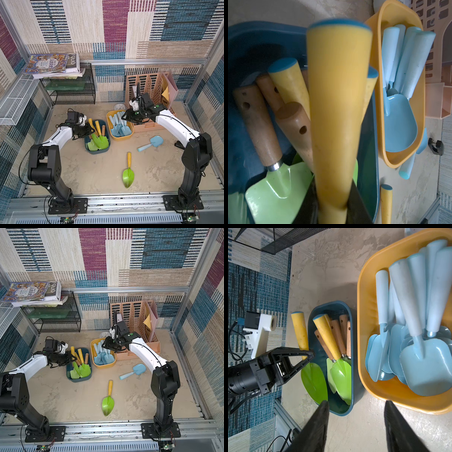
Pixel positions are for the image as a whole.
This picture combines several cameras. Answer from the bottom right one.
Question: How far does the yellow plastic bin at [360, 315] sit from the gripper fingertips?
a) 182 mm b) 379 mm c) 87 mm
Answer: a

Question: Would the gripper still be short of the green-bladed metal shovel at [300, 332] after advancing 400 mm in the direction it points?
a) No b) Yes
Answer: a

Question: What is the remaining forward travel for the fingers to reach the dark teal plastic bin at [333, 304]?
a) 148 mm b) 237 mm
Answer: b

